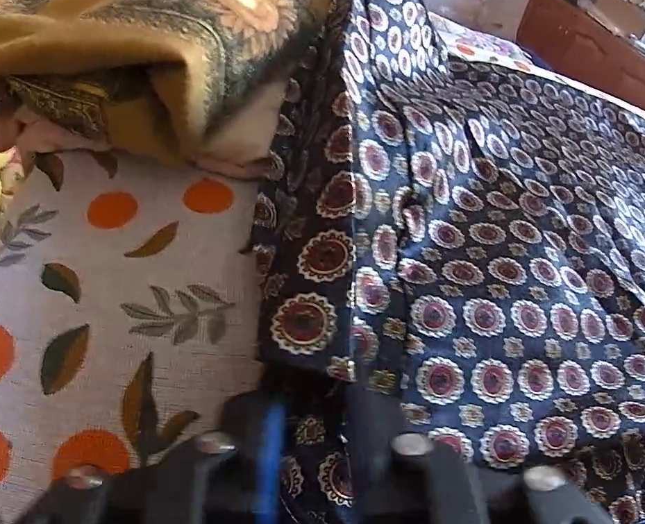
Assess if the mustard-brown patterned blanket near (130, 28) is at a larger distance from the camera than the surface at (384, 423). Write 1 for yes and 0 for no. 1
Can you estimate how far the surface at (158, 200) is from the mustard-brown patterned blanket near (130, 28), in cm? Roughly 6.6 centimetres
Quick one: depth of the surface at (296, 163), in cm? Roughly 14.6 centimetres
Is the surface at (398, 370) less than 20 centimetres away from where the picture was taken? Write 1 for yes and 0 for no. 1
